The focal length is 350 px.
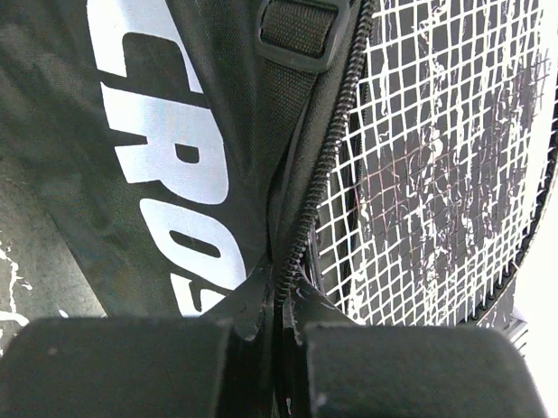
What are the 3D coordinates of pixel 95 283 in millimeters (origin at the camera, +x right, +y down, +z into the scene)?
(-115, 47, 220)

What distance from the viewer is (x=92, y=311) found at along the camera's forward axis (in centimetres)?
22.2

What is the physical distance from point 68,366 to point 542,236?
76.1cm

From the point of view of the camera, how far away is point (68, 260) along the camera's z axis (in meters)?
0.21

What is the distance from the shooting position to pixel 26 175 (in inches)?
7.58

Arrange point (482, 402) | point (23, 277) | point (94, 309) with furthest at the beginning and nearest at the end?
point (94, 309), point (23, 277), point (482, 402)

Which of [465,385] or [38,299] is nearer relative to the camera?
[465,385]

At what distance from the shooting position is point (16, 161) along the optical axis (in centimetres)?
18.9

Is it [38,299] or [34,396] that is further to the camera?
[38,299]

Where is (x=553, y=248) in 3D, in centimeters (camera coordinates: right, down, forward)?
(48.5, 7.0, 60.7)

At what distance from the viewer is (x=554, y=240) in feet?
1.98

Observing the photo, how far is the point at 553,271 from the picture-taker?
61.6cm

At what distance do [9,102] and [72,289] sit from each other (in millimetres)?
109

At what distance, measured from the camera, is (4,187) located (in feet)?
0.61

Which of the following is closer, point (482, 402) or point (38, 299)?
point (482, 402)

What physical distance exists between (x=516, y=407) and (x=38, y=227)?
0.754 ft

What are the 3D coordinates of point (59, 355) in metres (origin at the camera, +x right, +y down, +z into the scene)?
(-0.020, 0.013, 0.031)

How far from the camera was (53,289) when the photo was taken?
0.680ft

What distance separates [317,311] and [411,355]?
0.05 m

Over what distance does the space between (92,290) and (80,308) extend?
12 mm

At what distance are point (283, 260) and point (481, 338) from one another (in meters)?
0.07

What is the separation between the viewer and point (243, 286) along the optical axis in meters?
0.10

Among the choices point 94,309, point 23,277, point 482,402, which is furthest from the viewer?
point 94,309
